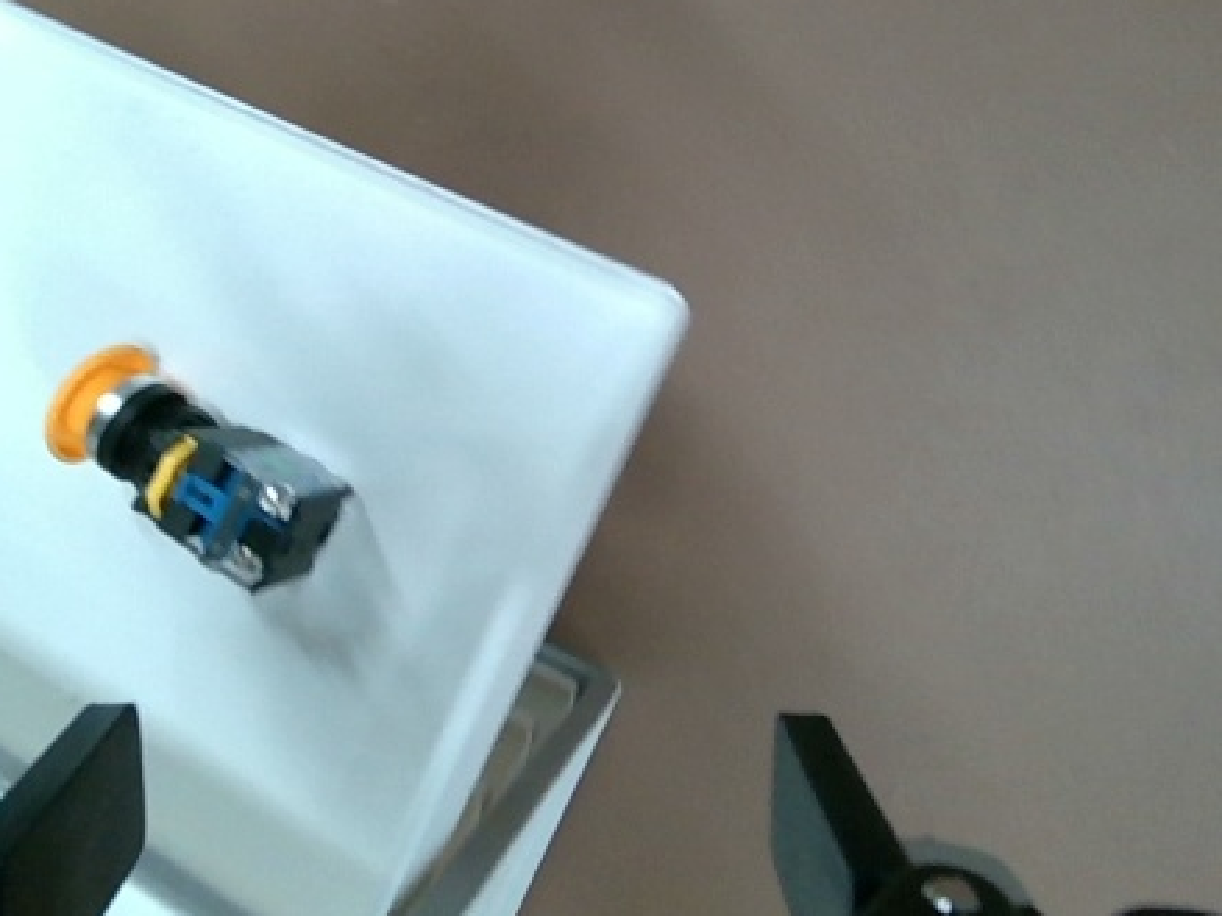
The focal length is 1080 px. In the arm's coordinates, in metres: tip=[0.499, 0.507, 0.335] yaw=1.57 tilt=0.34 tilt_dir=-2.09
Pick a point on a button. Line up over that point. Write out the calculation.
Button: pixel (201, 483)
Going straight down, the gripper lands at: (727, 512)
Offset right in the image ≈ -0.110 m
Offset up in the image ≈ 0.031 m
Image right, in the arm's axes = (cos(yaw), sin(yaw)) = (cos(1.57), sin(1.57)) = (0.001, 1.000)
Image up, in the arm's axes = (-sin(yaw), cos(yaw)) = (-1.000, 0.001)
Move = offset right · image right + offset up · image up = -0.110 · (0.001, 1.000) + 0.031 · (-1.000, 0.001) = (-0.031, -0.110) m
New position = tip + move = (0.499, 0.507) + (-0.031, -0.110) = (0.468, 0.397) m
Length of the move = √((-0.031)² + (-0.110)²) = 0.114 m
Already lined up (within 0.02 m)? 0.114 ≥ 0.02, so no
